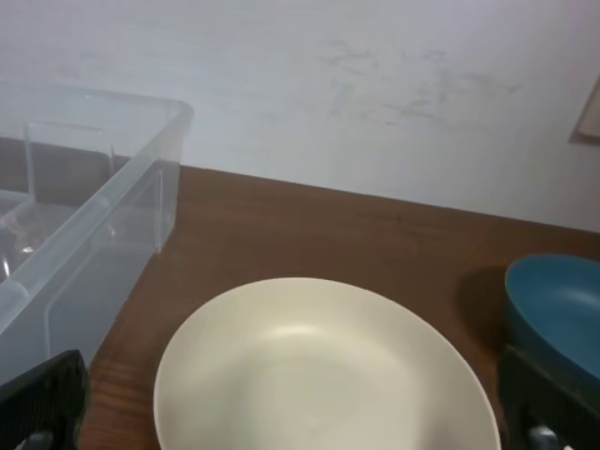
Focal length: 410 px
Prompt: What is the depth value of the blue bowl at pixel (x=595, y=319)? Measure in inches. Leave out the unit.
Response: 15.8

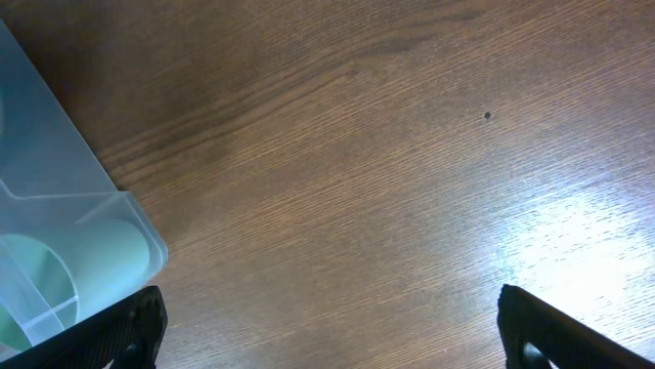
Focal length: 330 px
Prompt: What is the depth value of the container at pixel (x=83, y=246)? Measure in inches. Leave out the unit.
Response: 8.7

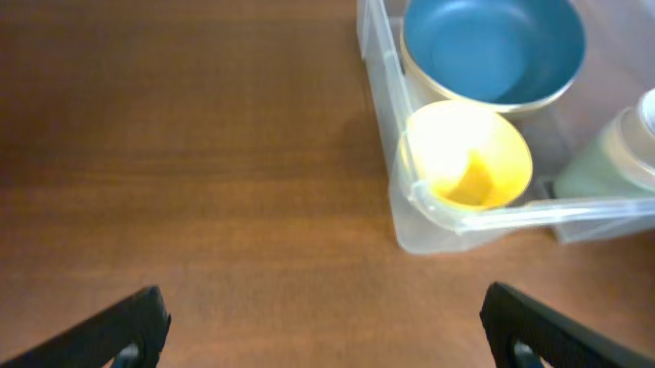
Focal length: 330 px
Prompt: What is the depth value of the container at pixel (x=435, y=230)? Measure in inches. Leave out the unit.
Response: 9.2

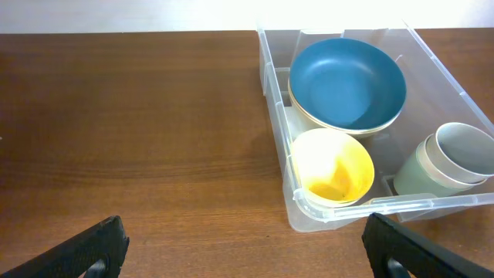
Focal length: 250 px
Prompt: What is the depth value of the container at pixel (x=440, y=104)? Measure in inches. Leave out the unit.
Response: 15.4

